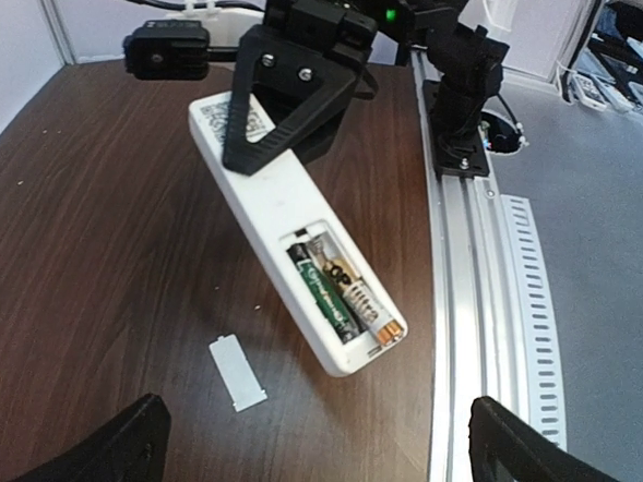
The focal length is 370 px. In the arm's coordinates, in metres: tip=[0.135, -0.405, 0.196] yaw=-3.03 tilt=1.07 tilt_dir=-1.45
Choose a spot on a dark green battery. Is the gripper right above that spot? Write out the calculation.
Dark green battery: at (330, 302)
Spot straight below the gripper: (318, 451)
Gap right in the image ≈ 0.005 m
Gap up in the image ≈ 0.050 m
Image right, in the arm's axes = (cos(yaw), sin(yaw)) = (cos(-3.03), sin(-3.03)) = (-0.994, -0.111)
Image up, in the arm's axes = (-sin(yaw), cos(yaw)) = (0.111, -0.994)
Move = gap right × image right + gap up × image up = 0.005 × (-0.994, -0.111) + 0.050 × (0.111, -0.994) = (0.001, -0.050) m
New position = tip + move = (0.135, -0.405) + (0.001, -0.050) = (0.136, -0.455) m
Length of the move = √(0.001² + (-0.050)²) = 0.050 m
Lined up (within 0.02 m)? 0.050 ≥ 0.02, so no
